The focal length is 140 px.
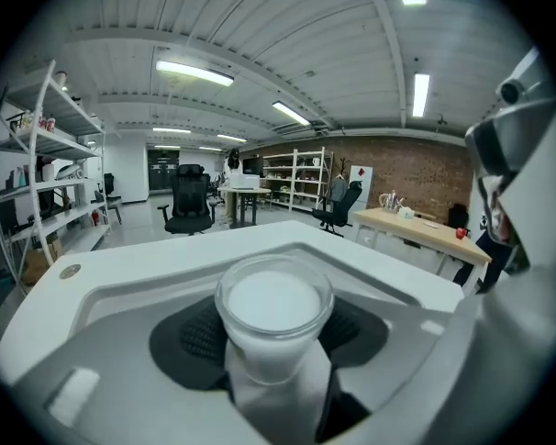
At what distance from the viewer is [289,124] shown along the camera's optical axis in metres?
3.246

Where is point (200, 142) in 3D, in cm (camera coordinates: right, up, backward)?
(-289.6, 301.9, -435.9)

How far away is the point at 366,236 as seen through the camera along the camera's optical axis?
2261 millimetres

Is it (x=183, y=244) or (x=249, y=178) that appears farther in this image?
(x=249, y=178)

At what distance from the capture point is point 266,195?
13.178 feet

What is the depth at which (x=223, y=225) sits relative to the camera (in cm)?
219.7

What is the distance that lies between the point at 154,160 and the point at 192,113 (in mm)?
2757

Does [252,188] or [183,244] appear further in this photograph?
[252,188]

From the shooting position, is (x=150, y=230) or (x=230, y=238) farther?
(x=150, y=230)

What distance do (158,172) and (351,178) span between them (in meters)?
6.223

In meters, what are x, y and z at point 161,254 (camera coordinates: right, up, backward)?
(-0.202, -0.056, -0.193)

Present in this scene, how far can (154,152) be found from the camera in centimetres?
368.8

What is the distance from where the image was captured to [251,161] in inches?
142.04

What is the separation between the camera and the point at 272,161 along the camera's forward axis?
4.368m

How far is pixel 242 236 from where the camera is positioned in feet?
1.026

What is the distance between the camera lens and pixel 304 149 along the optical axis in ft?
12.232

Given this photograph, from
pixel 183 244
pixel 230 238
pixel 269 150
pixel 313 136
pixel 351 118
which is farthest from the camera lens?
pixel 269 150

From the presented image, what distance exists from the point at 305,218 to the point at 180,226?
2520 mm

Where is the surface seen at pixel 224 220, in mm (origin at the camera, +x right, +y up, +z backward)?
(-976, 33, -2415)

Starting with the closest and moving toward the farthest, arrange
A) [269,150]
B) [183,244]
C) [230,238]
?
[183,244] < [230,238] < [269,150]

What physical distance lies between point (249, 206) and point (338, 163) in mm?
2563

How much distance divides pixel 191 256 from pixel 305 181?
343.4 centimetres

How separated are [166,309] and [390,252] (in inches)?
95.47
